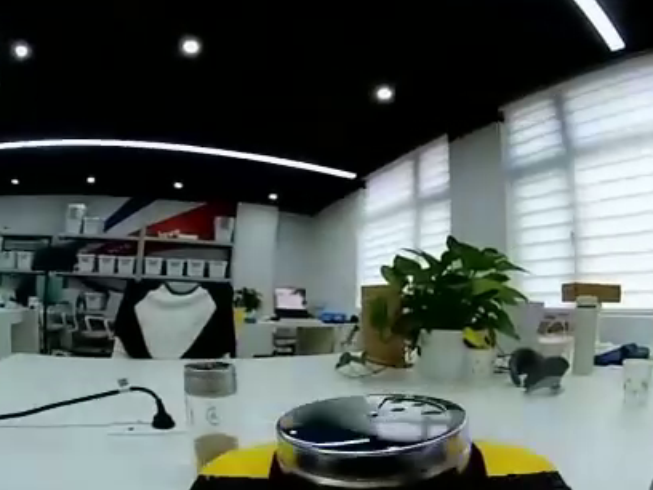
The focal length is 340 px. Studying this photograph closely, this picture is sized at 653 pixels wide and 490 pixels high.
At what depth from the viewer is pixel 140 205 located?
4.922 metres

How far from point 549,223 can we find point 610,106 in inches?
40.23

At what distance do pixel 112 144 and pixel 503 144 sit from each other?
4.810m

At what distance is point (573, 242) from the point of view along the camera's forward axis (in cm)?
178.4

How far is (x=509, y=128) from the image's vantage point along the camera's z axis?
232.1 centimetres

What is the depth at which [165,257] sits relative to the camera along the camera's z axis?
4.868 metres

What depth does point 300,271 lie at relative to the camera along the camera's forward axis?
5.275 meters

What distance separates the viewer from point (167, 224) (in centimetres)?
505.2

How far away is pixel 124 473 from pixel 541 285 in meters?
2.394

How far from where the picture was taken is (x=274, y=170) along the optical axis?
506.2 cm

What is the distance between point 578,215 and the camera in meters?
1.774

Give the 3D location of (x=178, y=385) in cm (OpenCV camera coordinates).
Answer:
(-31.3, 26.8, 60.0)

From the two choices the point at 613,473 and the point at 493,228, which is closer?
the point at 613,473

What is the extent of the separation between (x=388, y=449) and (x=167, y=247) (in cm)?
546.9

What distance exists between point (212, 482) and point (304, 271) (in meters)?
5.275

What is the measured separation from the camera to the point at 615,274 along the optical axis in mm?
1496

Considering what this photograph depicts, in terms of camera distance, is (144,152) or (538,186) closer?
(538,186)

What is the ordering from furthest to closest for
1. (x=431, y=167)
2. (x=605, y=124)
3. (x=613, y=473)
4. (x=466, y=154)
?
(x=431, y=167) > (x=466, y=154) > (x=605, y=124) > (x=613, y=473)

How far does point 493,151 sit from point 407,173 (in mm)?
1230

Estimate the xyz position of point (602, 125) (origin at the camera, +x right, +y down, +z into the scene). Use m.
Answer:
(1.808, -0.927, 1.637)

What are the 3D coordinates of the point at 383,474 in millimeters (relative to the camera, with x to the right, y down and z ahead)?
(11, 50, 61)

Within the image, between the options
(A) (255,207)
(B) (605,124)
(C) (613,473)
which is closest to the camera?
(C) (613,473)

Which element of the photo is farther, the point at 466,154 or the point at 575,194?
the point at 466,154
